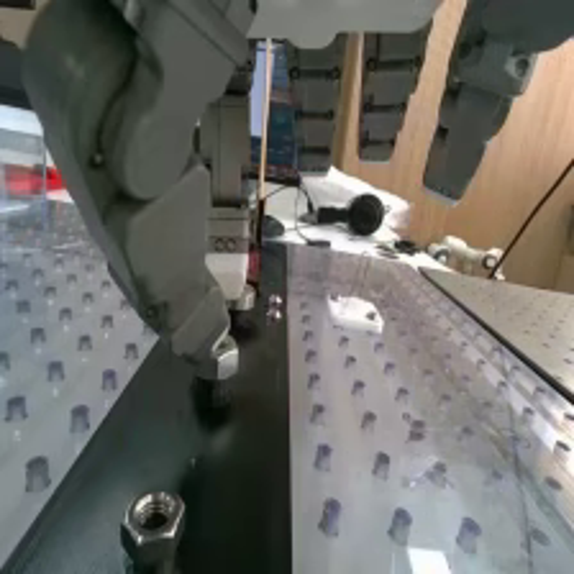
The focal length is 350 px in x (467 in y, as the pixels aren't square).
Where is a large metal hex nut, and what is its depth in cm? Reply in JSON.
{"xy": [152, 526], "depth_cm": 8.3}
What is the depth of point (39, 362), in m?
0.16
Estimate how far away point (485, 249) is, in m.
2.80
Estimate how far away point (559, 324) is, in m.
0.36
